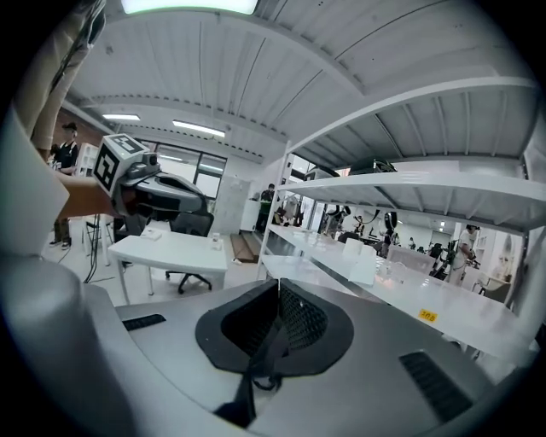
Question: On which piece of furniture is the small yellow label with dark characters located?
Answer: On the white shelving unit.

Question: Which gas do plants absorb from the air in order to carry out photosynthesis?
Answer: Carbon dioxide.

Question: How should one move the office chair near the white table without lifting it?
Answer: Roll it gently by its backrest.

Question: What depth does the camera see the spot at (x=213, y=143) at? Roughly is fine.
Answer: around 12 feet

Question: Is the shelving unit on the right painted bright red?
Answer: No, the shelving unit is white.

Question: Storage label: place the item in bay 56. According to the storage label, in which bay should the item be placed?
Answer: Bay 56.

Question: Can you see whether the spot at (x=306, y=211) or the white table at (x=171, y=249) is farther from the camera?
Answer: the spot at (x=306, y=211)

